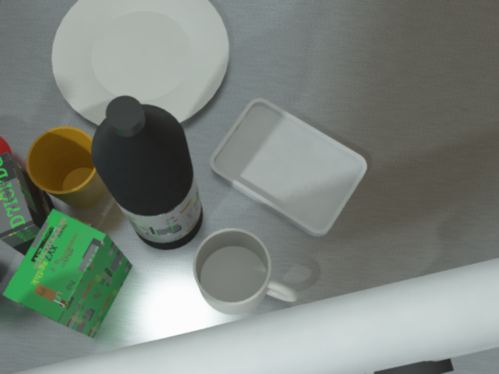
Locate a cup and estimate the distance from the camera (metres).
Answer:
(65, 167), 0.845 metres

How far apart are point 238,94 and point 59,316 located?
15.20 inches

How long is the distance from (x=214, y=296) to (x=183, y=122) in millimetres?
230

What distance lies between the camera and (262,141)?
2.870ft

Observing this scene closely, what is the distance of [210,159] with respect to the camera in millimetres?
870

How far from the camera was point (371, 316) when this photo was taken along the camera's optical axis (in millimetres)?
431

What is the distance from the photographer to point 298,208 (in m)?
0.847

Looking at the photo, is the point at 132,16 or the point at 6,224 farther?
the point at 132,16

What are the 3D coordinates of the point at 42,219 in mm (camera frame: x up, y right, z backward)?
(-35, -221, -731)

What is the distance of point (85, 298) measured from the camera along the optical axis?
700 millimetres

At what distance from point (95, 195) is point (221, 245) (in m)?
0.163

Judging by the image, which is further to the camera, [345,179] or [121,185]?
[345,179]

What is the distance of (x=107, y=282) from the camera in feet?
2.467

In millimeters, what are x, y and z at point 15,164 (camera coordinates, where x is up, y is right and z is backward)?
(24, -244, -712)

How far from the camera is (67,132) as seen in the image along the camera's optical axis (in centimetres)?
78.2

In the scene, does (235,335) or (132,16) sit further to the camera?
(132,16)

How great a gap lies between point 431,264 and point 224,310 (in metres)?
0.258

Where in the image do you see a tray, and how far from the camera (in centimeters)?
[288, 167], 86.4 centimeters

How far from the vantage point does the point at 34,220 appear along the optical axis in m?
0.684
